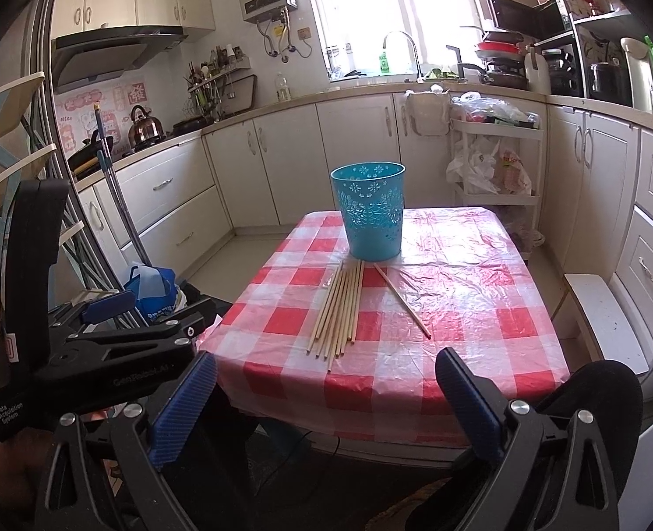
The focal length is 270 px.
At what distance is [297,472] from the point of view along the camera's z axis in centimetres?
52.6

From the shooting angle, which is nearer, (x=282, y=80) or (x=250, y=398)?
(x=250, y=398)

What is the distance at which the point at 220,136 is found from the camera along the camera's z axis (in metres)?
1.383

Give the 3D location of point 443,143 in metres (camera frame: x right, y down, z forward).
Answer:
(0.533, -0.561, 1.060)

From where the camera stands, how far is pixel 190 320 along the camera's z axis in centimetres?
14.3

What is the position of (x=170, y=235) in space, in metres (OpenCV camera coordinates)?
(-0.838, -0.167, 1.275)

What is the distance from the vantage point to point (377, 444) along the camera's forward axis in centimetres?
56.0

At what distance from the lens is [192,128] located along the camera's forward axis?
4.988ft

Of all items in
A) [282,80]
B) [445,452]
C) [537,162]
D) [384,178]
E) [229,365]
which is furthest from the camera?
[282,80]

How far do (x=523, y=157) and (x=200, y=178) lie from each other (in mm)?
1725

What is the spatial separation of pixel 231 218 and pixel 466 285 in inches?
64.35

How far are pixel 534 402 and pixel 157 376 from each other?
0.354 metres

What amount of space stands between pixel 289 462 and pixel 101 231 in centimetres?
116.0

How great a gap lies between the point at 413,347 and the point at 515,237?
102.3 cm

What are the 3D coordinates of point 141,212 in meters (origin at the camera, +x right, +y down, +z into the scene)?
(-0.909, -0.273, 1.085)

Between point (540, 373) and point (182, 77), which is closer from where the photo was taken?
point (540, 373)

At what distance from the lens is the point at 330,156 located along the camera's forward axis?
1.293 meters

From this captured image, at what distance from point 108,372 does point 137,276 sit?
2.965ft

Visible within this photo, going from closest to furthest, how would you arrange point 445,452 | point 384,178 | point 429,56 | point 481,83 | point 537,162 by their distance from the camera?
point 384,178, point 445,452, point 537,162, point 481,83, point 429,56

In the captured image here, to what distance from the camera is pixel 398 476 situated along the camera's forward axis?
47.5cm

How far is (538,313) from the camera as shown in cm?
29.5

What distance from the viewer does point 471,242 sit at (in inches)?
19.13

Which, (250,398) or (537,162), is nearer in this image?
(250,398)
